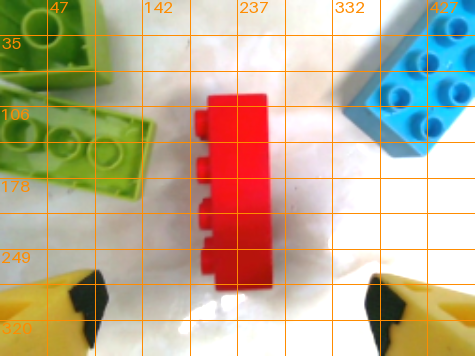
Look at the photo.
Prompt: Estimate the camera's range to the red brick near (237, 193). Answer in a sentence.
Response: The depth is 9.4 cm.

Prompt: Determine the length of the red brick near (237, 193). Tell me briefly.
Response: 6.3 cm, roughly.

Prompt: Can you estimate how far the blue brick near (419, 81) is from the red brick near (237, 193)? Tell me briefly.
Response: Roughly 8.0 cm.

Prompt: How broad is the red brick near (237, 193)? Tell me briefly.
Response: Just about 1.9 cm.

